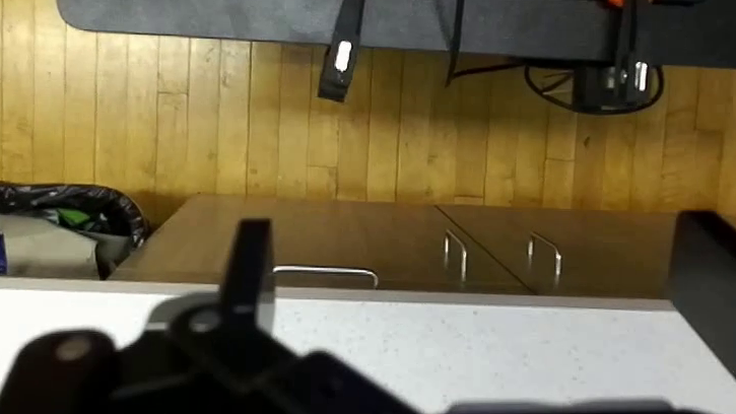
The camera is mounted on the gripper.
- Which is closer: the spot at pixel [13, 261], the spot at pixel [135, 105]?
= spot at pixel [13, 261]
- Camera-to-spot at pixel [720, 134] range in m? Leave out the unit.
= 1.54
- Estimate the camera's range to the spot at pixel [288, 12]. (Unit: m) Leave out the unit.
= 0.51
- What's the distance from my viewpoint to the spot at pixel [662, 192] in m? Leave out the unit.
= 1.54
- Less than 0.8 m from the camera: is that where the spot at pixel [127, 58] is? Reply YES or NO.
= NO
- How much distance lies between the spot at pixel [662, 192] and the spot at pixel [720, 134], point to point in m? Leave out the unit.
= 0.16
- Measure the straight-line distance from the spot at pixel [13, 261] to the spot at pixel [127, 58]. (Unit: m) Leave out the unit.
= 0.57
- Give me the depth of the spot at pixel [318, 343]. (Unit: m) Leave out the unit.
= 0.59
